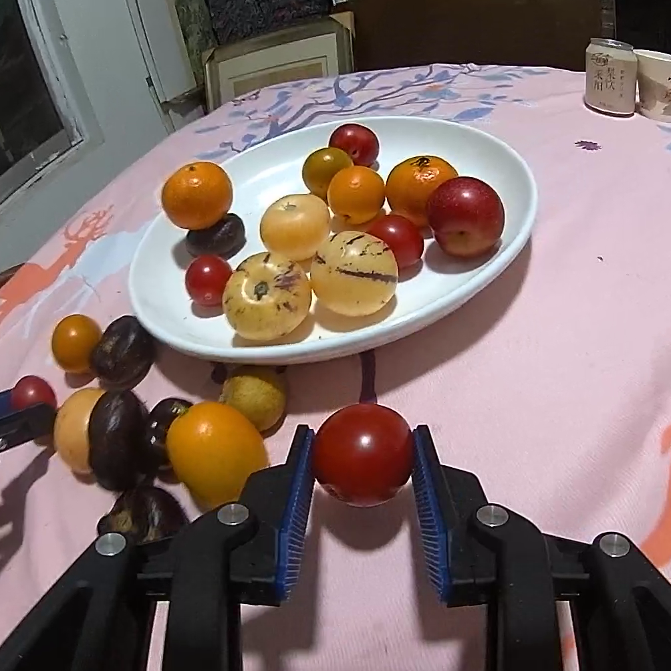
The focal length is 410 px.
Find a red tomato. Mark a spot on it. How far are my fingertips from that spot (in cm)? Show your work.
Where the fingertips would meet: pixel (367, 447), depth ~ 12.9 cm
Red tomato: pixel (363, 446), depth ~ 11.0 cm
Forward = object depth - fingertip depth = 11.0 - 12.9 = -1.9 cm
Right of the fingertips ~ -0.1 cm
Down from the fingertips ~ -0.6 cm
Total distance = sqrt(forward**2 + right**2 + down**2) = sqrt((-1.9)**2 + (-0.1)**2 + (-0.6)**2) = 2.0 cm
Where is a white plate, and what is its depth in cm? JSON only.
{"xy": [266, 172], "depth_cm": 32.0}
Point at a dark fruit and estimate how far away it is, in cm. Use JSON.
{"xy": [226, 235], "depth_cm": 24.9}
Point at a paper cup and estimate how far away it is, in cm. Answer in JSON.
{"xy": [660, 73], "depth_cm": 30.8}
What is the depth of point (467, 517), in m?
0.08
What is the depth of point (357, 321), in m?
0.20
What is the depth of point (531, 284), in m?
0.20
